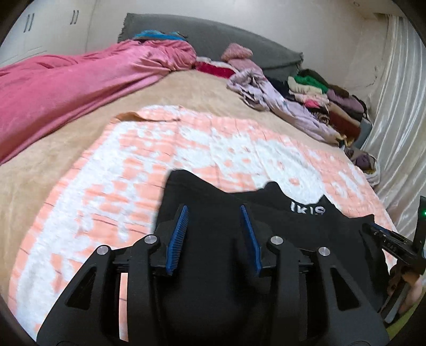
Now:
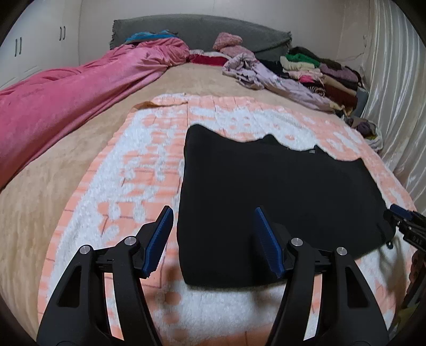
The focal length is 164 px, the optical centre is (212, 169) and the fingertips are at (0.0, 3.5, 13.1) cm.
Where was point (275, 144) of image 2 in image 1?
[278, 193]
